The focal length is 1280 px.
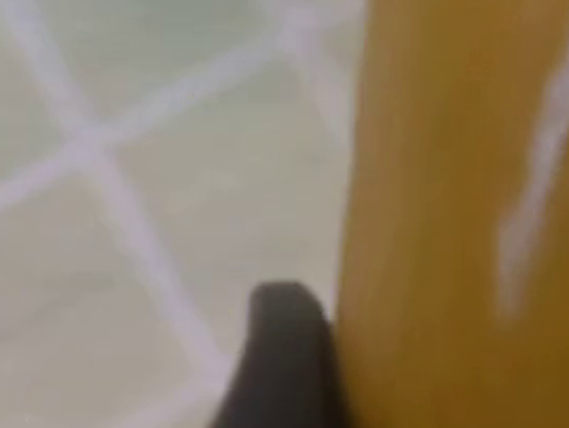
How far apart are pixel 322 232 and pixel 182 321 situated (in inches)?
1.24

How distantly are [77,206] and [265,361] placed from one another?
147 mm

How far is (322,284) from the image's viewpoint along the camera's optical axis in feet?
0.81

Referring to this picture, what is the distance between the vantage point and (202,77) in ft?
0.79

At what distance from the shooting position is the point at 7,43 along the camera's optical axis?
0.24 metres

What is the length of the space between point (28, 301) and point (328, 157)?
0.06 metres

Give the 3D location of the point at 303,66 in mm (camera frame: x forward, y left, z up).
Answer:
(243, -4, 28)

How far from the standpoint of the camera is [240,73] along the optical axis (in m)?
0.24

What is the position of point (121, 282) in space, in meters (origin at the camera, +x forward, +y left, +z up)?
(0.242, 0.031, -0.013)

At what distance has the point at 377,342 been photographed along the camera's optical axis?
9.5cm

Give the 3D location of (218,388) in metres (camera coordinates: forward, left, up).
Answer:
(0.243, 0.012, -0.033)

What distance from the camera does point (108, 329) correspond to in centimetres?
24.2

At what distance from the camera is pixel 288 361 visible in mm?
99

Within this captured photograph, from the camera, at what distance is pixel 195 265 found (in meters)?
0.24

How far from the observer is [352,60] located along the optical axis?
0.799 ft
